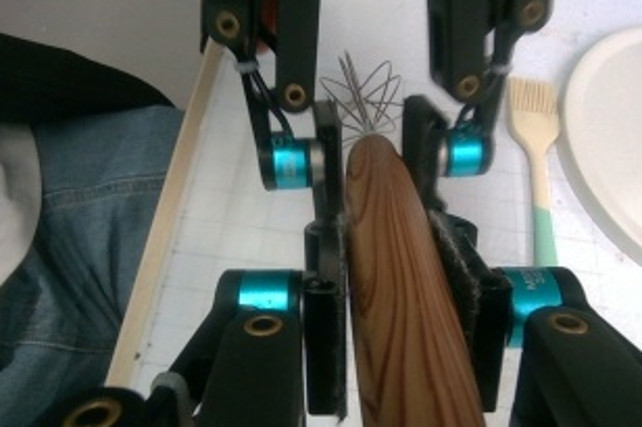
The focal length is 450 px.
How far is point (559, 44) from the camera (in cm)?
32.3
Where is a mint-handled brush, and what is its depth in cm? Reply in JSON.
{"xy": [536, 163], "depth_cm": 27.6}
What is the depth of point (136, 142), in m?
0.346
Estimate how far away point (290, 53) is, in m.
0.120
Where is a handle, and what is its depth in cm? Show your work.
Pixel: (399, 298)
Edge pixels: (355, 328), (453, 305)
Size in pixels = sqrt((453 - 355)**2 + (328 - 305)**2) = 101 px
Real size ~ 1.8 cm
Depth = focal length * real size / size in pixels = 450 * 1.8 / 101 = 8.0 cm
